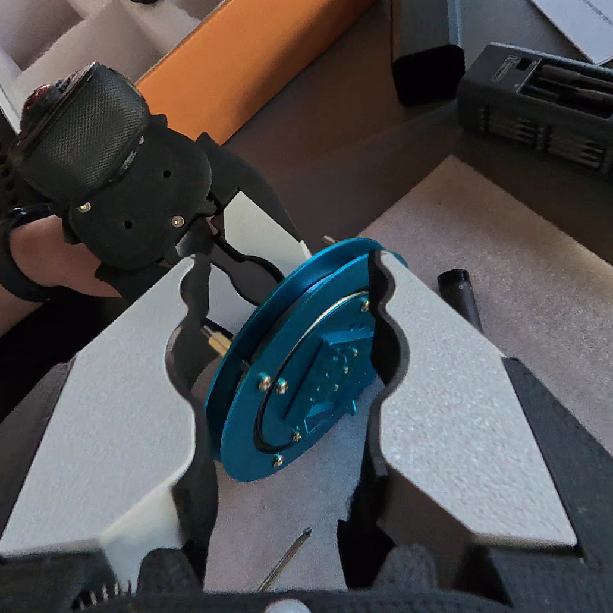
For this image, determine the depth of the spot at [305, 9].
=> It's about 34.4 centimeters away.
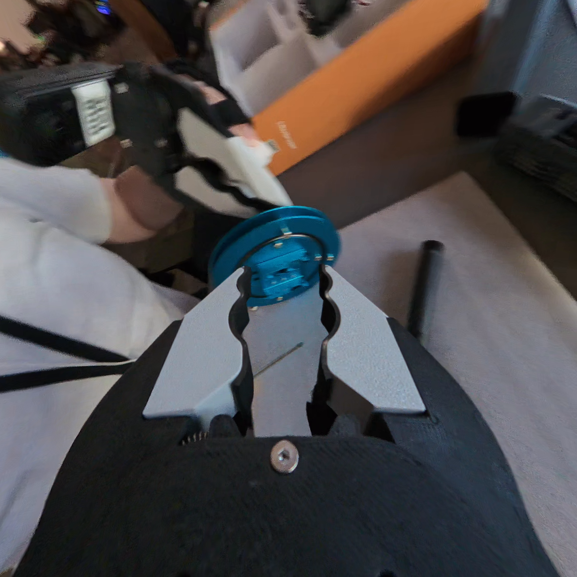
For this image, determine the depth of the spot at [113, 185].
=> It's about 39.7 centimeters away.
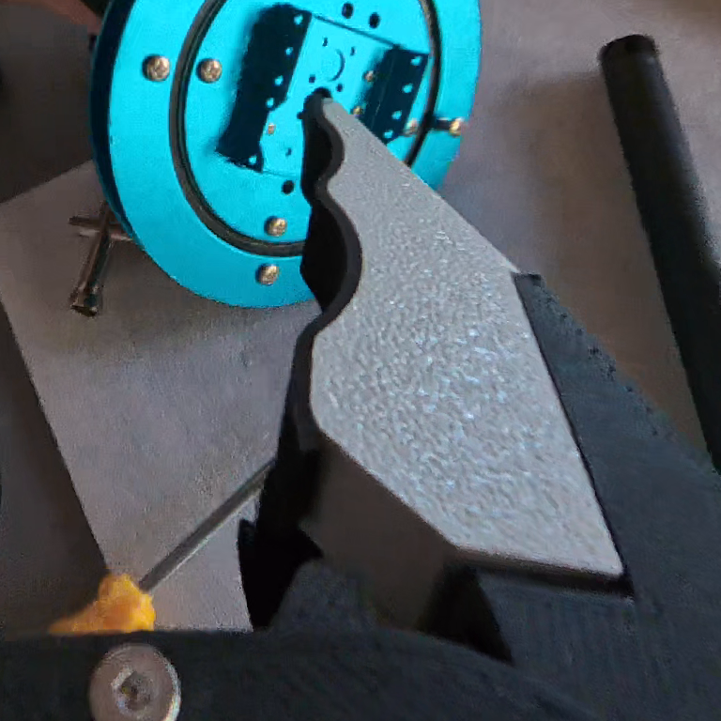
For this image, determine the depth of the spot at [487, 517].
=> It's about 7.6 centimeters away.
